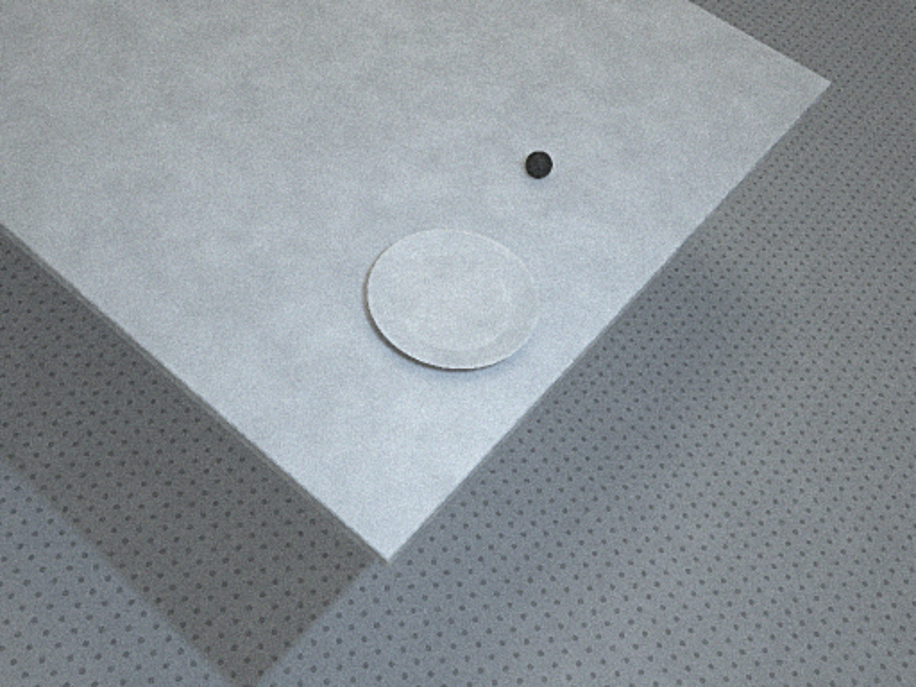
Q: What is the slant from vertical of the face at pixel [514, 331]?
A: approximately 68 deg
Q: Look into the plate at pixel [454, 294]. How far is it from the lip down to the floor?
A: approximately 0.5 in
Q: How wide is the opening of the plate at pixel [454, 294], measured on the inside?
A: approximately 8.5 in
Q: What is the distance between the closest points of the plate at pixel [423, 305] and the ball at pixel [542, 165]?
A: approximately 5.6 in
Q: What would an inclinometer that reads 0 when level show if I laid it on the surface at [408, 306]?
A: approximately 0 deg
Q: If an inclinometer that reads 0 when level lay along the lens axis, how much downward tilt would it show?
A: approximately 56 deg
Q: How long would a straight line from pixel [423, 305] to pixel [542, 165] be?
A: approximately 11.5 in
